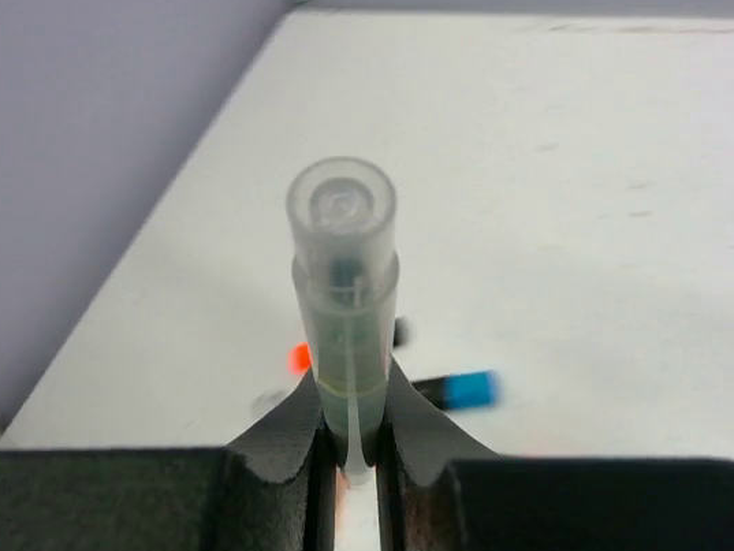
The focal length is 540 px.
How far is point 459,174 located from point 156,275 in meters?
0.37

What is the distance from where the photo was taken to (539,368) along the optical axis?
0.40m

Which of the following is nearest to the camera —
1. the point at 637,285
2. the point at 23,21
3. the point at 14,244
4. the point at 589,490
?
the point at 589,490

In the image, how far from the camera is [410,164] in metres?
0.54

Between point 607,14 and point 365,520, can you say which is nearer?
point 365,520

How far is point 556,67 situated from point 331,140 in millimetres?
245

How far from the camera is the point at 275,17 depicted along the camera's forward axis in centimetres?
78.4

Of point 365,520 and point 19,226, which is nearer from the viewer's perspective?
point 365,520

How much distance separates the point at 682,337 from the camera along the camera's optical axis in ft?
1.21

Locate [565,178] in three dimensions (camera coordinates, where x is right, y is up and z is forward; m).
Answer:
(0.169, 0.083, 0.461)

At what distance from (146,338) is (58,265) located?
21.2cm

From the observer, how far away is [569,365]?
39.2cm

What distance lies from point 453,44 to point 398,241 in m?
0.25

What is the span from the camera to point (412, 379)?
1.443 ft

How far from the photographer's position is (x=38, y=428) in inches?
23.92

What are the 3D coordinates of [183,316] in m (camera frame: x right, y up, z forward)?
(-0.201, -0.045, 0.586)

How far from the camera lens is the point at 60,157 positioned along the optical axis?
676 millimetres
